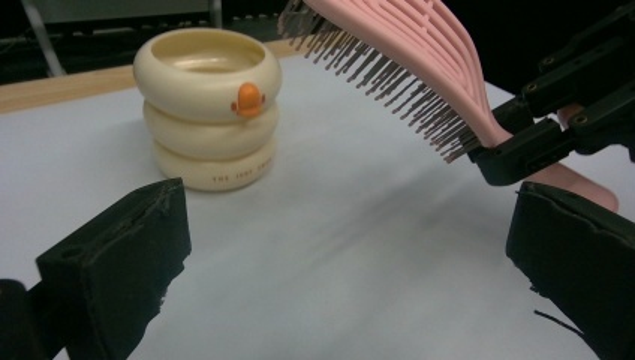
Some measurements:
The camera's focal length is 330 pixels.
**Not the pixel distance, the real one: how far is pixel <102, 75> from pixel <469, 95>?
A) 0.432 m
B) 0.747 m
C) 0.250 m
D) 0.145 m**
A

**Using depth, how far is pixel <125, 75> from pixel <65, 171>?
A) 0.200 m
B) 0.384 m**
A

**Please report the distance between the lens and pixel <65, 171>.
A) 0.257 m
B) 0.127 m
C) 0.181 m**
A

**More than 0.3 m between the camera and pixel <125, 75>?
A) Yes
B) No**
A

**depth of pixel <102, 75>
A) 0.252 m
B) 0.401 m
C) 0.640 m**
B

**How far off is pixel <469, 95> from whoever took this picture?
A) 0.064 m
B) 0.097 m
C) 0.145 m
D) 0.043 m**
C

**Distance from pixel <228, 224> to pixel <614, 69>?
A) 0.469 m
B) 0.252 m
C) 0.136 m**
B

